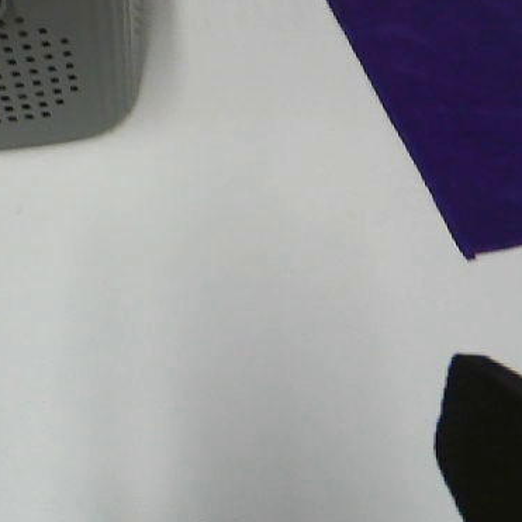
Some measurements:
<question>Which way must you shift to be aligned with the whole towel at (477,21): left or right?</question>
<answer>right</answer>
<question>What's the distance to the whole towel from the camera position in millimetres?</question>
<answer>477</answer>
<question>Vertical misalignment, gripper frame, to the whole towel: how much and which way in millimetres? Count down as positive.</question>
<answer>-32</answer>
